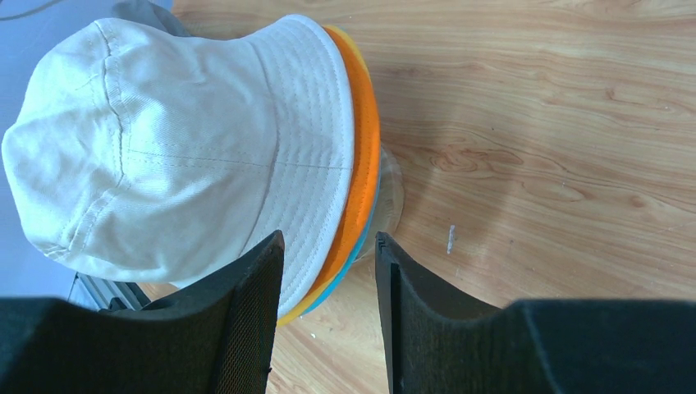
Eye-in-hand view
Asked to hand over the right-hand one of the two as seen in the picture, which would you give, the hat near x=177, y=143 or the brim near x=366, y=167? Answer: The brim.
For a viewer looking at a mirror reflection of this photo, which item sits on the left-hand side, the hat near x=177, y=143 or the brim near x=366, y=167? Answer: The brim.
